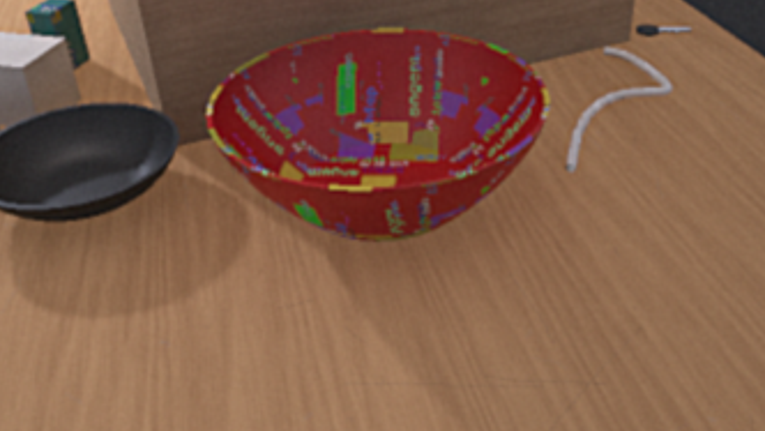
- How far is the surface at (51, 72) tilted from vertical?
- 0°
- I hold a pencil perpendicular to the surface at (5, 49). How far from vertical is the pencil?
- 0°
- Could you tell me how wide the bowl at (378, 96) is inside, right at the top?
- 187 millimetres
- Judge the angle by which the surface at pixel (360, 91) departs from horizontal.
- 53°
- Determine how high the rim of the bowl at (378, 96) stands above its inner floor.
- 61 millimetres
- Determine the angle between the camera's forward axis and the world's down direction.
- 55°
